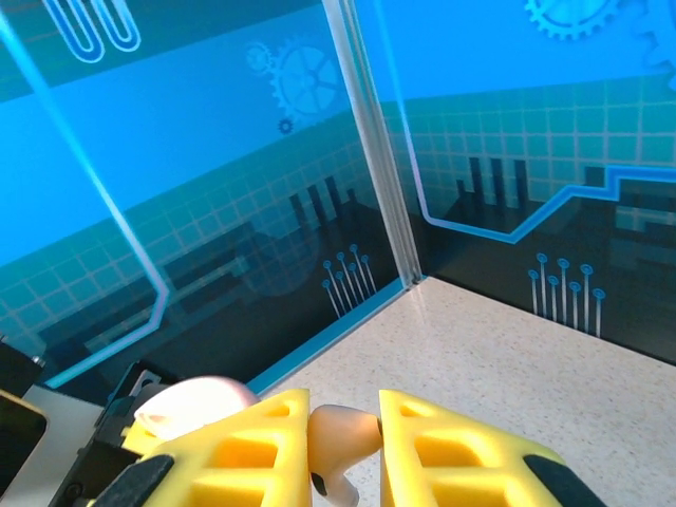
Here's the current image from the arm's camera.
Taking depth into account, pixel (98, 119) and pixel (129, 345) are 36.7 centimeters apart.
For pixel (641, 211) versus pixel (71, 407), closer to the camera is pixel (71, 407).
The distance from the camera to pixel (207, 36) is 65.6 centimeters.
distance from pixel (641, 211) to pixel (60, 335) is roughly 85.4 centimeters
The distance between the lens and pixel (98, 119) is 60.4 centimeters.
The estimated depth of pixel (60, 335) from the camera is 64.1 centimeters.
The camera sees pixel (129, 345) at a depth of 70.2 centimeters.
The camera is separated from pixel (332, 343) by 87.0 centimeters.
